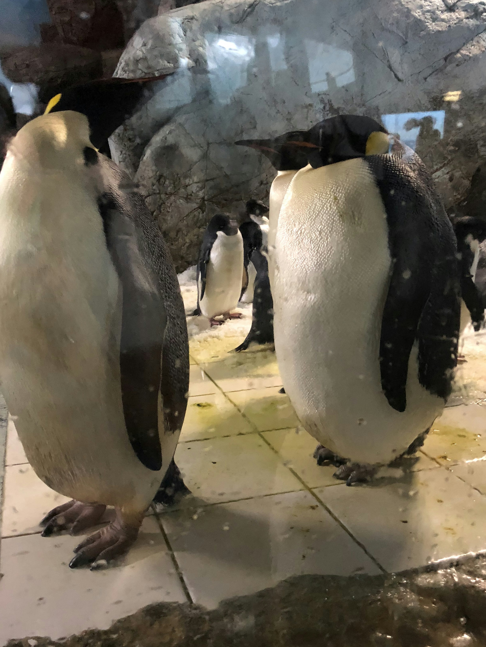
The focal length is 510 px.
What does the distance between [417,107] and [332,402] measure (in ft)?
2.07

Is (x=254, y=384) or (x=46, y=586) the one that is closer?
(x=46, y=586)

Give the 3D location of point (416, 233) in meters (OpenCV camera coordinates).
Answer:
(0.35, -0.18, 1.05)

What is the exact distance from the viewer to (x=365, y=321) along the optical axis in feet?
3.54

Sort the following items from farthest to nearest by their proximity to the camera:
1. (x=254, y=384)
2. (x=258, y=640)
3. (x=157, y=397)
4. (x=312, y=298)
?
(x=254, y=384) → (x=312, y=298) → (x=157, y=397) → (x=258, y=640)

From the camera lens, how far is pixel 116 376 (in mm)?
864

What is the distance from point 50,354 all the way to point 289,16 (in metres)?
0.77

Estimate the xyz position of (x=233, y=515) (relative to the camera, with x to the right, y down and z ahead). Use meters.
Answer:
(-0.02, 0.41, 1.07)

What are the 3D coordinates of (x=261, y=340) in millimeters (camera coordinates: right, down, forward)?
(58, 53, 1597)

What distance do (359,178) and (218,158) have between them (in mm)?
290

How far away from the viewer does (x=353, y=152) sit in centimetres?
107

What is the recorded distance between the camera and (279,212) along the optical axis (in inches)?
46.3

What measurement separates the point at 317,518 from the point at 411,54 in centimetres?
99

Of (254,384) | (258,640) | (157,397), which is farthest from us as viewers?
(254,384)

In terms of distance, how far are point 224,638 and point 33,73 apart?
85 centimetres

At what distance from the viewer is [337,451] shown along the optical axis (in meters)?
1.23

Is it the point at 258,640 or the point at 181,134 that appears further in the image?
the point at 181,134

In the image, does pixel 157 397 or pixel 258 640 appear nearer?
pixel 258 640

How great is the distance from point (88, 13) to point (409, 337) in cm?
81

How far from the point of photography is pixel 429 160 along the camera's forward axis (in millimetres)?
1089

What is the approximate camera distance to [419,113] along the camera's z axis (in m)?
1.06

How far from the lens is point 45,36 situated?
69 cm

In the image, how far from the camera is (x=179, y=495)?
113cm
